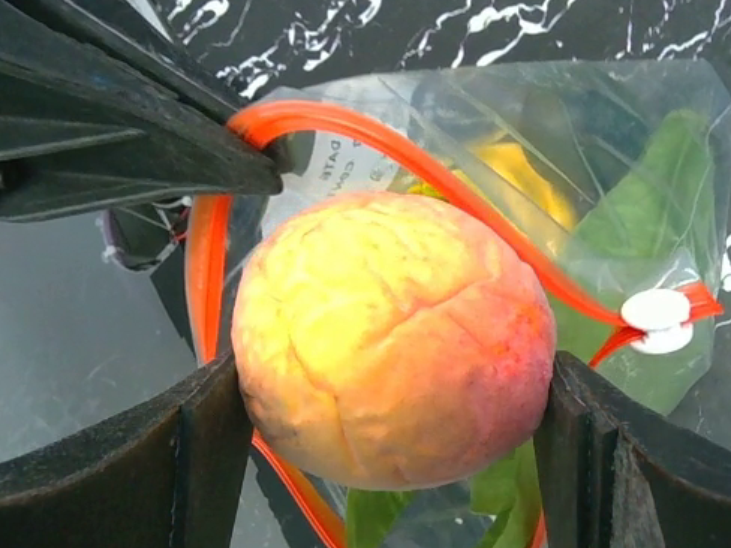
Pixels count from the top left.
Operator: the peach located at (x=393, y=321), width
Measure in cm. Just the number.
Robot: 6.2
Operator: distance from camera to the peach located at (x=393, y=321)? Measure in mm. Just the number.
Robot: 113
